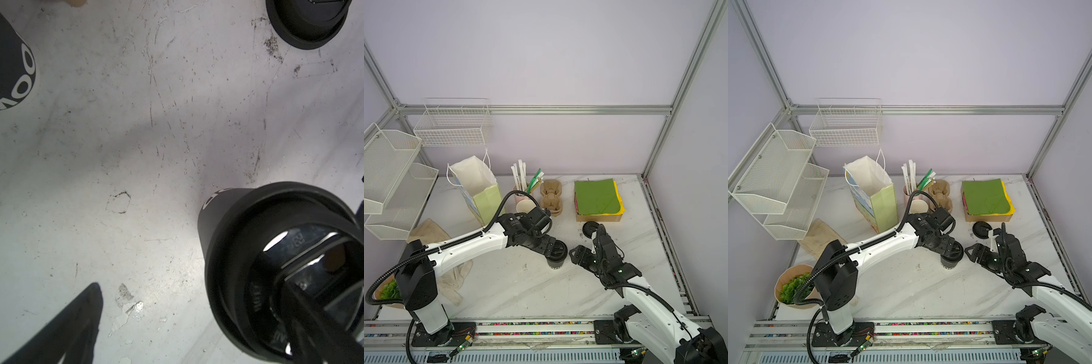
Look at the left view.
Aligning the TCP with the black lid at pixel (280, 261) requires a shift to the right.
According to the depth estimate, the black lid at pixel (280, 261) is 4 inches from the camera.
